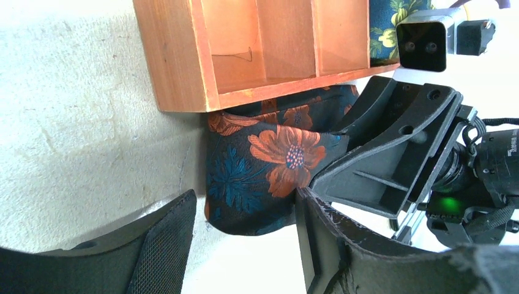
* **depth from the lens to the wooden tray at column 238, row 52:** 180 millimeters
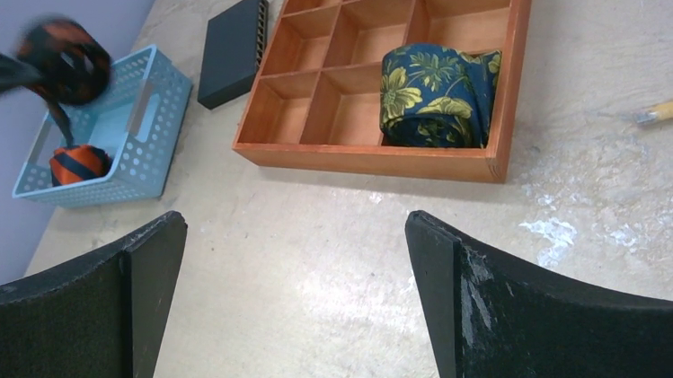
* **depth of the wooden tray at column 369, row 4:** 398 millimeters
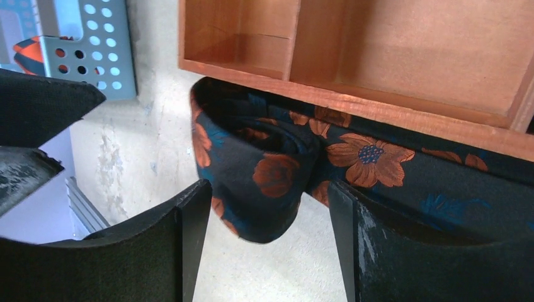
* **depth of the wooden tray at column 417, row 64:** 128 millimeters
